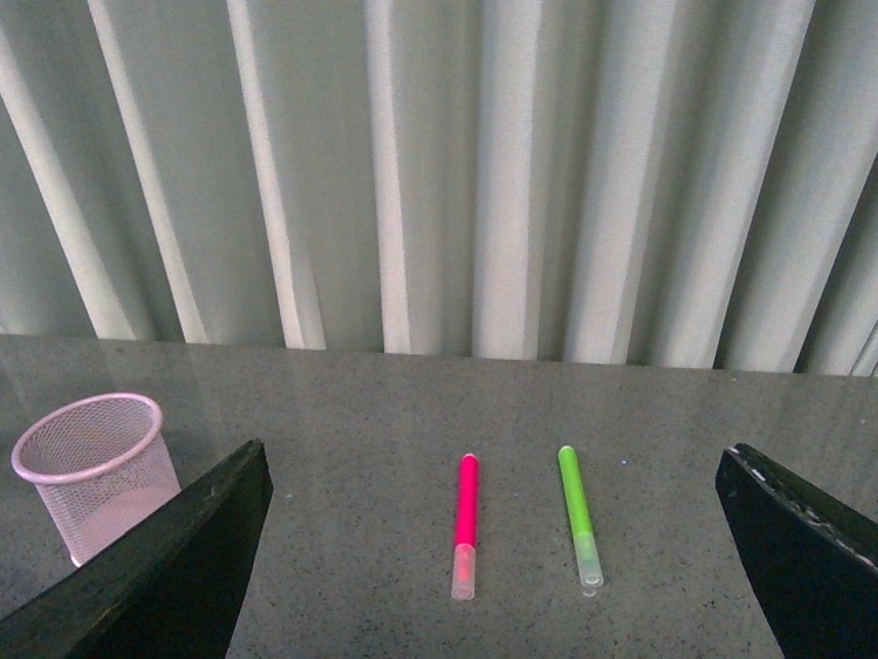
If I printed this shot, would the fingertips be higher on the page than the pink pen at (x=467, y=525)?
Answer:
yes
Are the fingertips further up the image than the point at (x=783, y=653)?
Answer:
yes
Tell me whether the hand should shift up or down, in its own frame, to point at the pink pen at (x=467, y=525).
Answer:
down
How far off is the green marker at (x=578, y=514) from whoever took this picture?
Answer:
roughly 426 mm
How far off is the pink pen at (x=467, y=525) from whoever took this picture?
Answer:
roughly 419 mm
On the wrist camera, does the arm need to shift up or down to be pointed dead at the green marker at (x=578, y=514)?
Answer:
down
